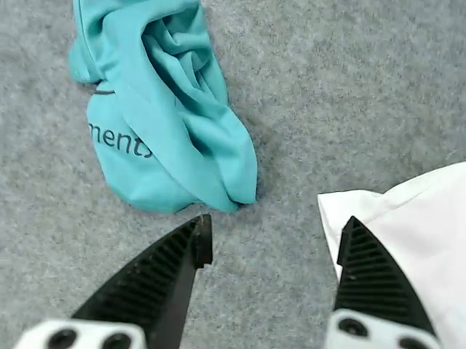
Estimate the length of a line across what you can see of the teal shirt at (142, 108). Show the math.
Real size ≈ 11.6 cm
Opposite edges: (89, 126), (224, 83)
Size in pixels = √((224 - 89)² + (126 - 83)²) = 142 px
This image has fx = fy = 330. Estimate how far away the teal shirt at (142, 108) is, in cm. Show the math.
Distance from the camera = focal length × real size / size in pixels = 330 × 11.6 / 142 = 27.0 cm
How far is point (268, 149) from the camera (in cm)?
28.1
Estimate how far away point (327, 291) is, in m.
0.266
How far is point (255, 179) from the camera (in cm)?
25.2
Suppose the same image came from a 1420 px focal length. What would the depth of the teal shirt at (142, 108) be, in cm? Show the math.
Distance from the camera = focal length × real size / size in pixels = 1420 × 11.6 / 142 = 116.0 cm
